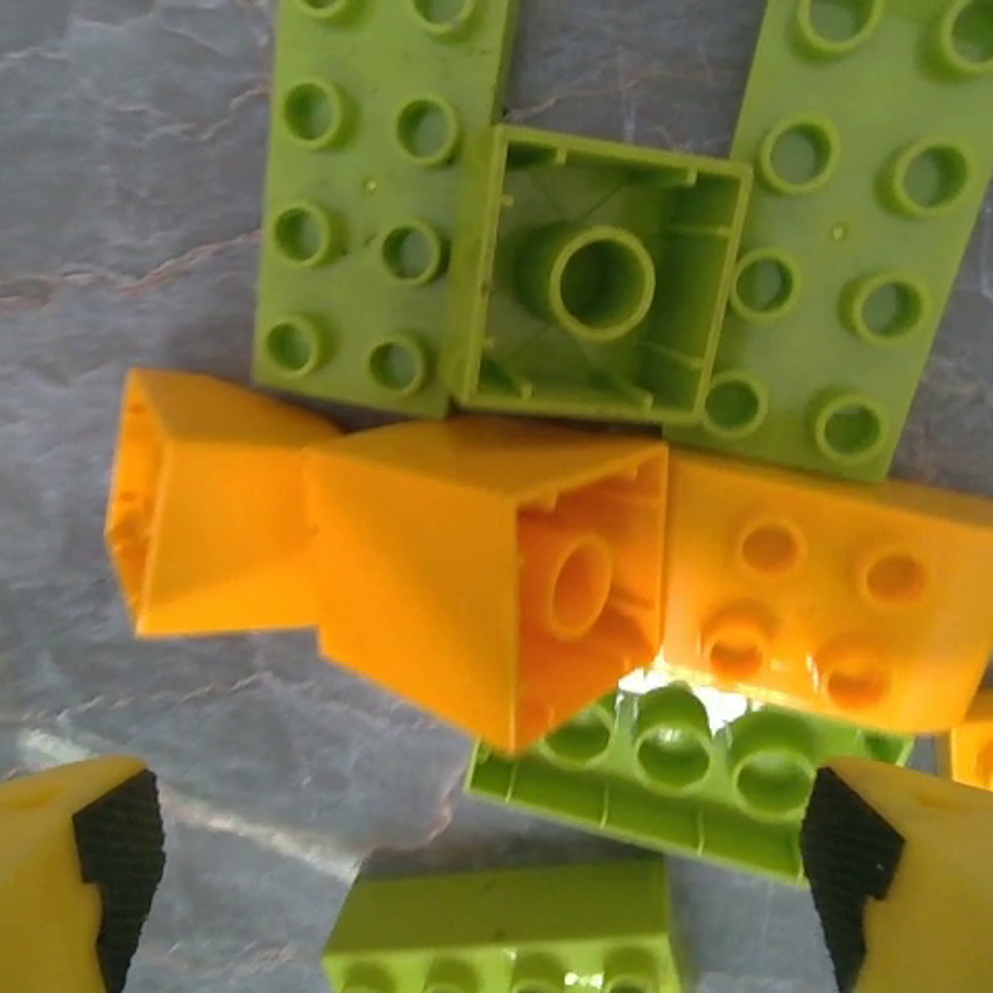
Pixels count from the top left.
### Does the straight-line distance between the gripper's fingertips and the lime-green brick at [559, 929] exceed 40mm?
Yes.

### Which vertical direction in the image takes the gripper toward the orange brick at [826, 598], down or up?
up

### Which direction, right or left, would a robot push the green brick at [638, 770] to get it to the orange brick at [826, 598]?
right

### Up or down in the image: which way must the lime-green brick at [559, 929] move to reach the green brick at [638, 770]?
up

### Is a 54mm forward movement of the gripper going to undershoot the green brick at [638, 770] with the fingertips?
No.

